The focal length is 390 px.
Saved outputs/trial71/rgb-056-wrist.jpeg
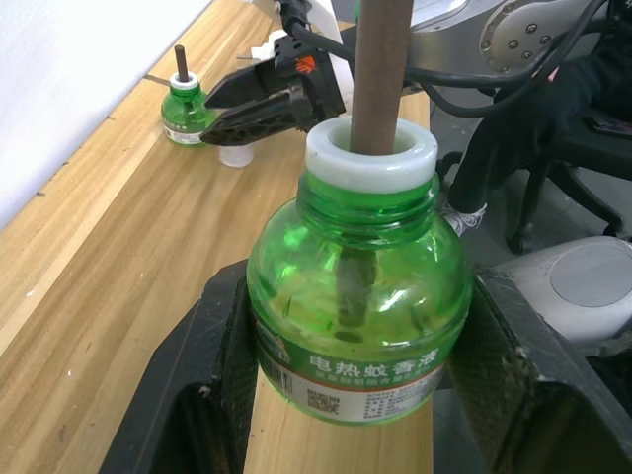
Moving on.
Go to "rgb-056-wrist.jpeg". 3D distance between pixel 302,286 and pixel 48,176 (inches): 12
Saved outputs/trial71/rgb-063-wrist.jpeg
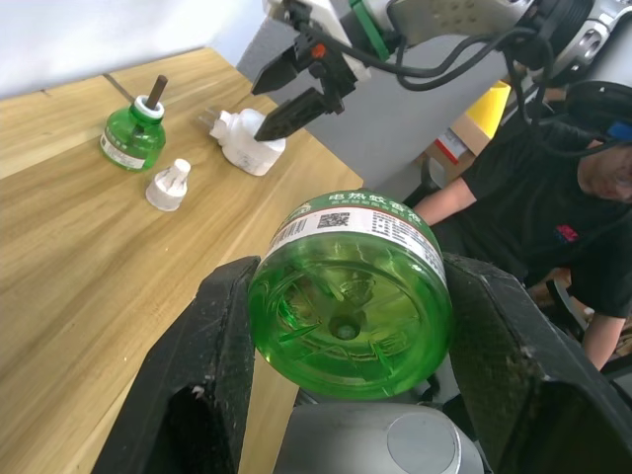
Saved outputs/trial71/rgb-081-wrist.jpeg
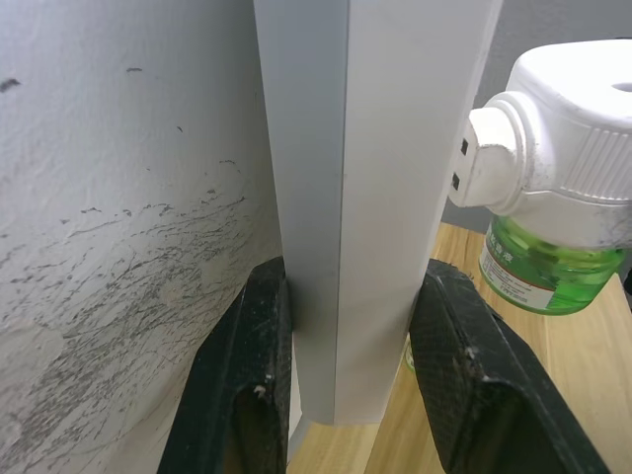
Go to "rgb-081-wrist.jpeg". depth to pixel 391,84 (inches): 2
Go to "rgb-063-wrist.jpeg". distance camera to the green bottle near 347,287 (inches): 3
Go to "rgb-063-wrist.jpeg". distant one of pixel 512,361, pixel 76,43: pixel 76,43
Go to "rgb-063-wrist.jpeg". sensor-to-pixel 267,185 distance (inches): 16
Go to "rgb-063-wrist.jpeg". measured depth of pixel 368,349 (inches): 3
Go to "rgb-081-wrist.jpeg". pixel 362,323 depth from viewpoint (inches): 3
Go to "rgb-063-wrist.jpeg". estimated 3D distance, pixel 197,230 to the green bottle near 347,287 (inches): 10
